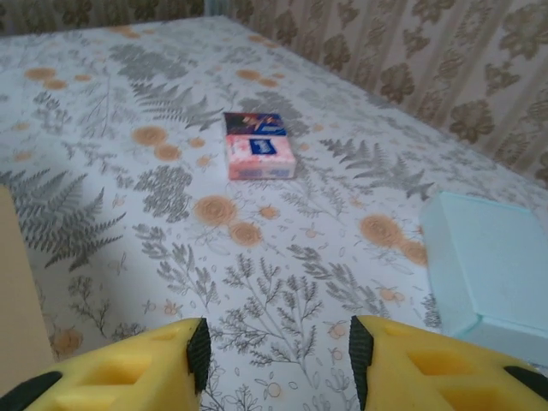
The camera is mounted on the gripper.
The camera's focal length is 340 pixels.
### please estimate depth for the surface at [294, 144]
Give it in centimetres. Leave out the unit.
44.0

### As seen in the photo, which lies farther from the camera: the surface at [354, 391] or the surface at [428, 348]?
surface at [354, 391]

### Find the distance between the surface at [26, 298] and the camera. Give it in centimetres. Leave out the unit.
15.5

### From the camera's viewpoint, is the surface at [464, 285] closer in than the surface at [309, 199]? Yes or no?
yes

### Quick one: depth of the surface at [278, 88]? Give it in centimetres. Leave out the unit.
54.8

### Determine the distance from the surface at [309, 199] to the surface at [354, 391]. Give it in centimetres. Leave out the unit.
19.3

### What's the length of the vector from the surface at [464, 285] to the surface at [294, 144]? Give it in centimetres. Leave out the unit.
25.9

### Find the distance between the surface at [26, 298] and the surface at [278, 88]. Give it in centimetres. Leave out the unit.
47.4

